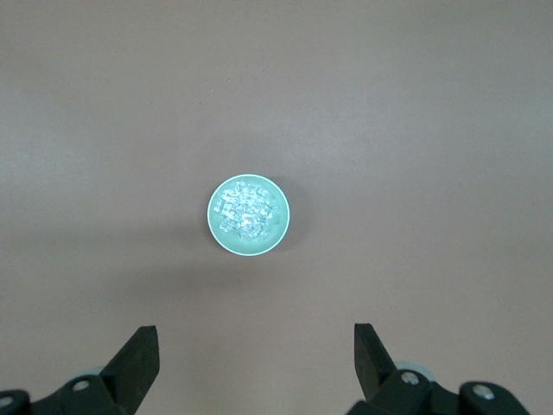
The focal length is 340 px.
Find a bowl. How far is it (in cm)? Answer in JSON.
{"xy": [275, 228], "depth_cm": 58.1}
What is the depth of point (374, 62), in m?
0.581
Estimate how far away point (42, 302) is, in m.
0.609
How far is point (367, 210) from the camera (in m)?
0.606
